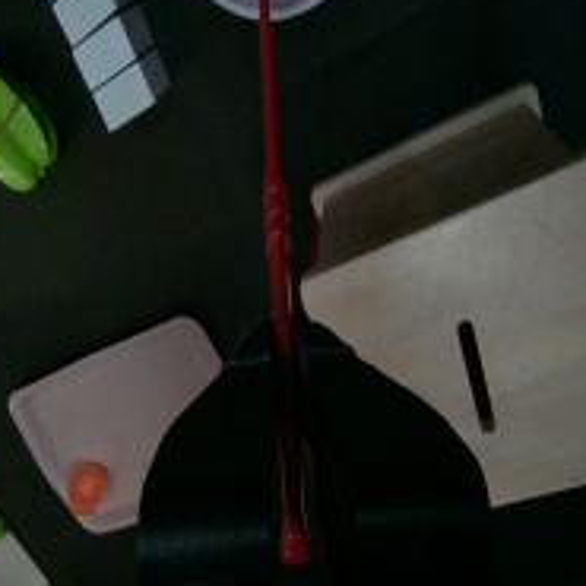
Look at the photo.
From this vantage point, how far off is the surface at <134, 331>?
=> ~41.9 centimetres
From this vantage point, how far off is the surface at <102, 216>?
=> ~38.0 centimetres
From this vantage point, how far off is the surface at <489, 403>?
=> ~29.3 centimetres
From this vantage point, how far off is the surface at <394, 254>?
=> ~25.2 centimetres
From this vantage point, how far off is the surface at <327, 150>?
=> ~34.5 centimetres
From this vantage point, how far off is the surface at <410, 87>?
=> ~32.5 centimetres
